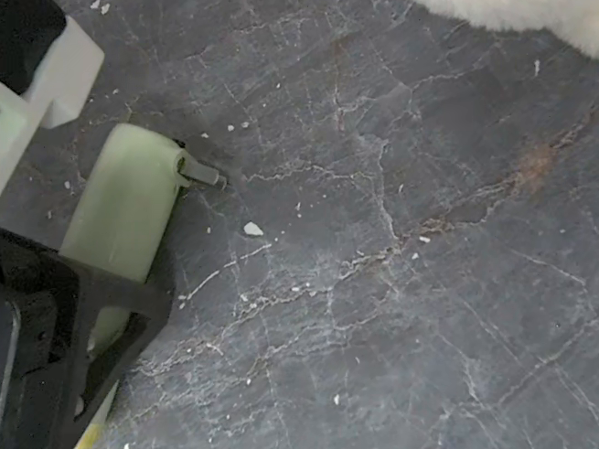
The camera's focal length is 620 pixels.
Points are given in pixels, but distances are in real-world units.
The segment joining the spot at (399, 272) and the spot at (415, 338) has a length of 1.0 inches.
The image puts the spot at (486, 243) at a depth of 9.1 inches.
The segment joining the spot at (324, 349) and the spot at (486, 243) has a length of 2.9 inches.
